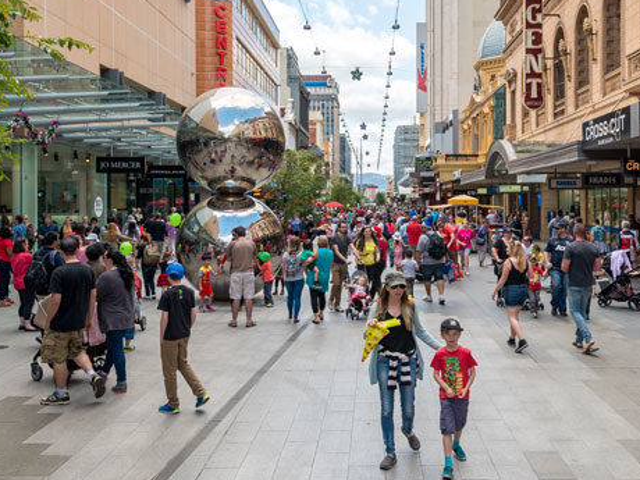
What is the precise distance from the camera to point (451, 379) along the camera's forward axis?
597 cm

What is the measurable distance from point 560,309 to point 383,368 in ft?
29.2

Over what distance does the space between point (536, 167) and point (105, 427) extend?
22.0 metres

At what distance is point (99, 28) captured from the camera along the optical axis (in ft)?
92.0

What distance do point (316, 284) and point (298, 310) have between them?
61cm

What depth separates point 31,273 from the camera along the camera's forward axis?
1069cm

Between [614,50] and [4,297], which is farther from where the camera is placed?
[614,50]

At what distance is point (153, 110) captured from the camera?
846 inches

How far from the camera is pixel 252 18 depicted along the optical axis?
2582 inches

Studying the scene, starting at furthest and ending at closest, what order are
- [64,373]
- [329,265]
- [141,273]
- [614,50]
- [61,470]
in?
[614,50] > [141,273] > [329,265] > [64,373] > [61,470]

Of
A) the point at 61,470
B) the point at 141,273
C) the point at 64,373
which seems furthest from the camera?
the point at 141,273

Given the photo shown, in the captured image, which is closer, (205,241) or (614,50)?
(205,241)

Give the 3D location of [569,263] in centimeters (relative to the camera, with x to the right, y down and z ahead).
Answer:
(372, 34, 1103)

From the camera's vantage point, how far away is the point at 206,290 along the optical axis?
14955 millimetres

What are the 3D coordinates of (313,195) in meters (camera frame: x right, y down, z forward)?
(-0.30, -2.12, 34.40)

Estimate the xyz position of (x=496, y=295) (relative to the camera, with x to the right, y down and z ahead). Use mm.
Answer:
(3654, 1141, 15407)

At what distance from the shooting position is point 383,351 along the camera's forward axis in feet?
20.5

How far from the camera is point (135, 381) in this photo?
9.05 meters

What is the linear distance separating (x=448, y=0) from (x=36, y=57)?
214 ft

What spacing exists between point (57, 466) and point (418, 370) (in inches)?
123

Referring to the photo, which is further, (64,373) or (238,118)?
(238,118)

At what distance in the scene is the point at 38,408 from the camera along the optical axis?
26.0ft

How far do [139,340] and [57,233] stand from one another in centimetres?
213
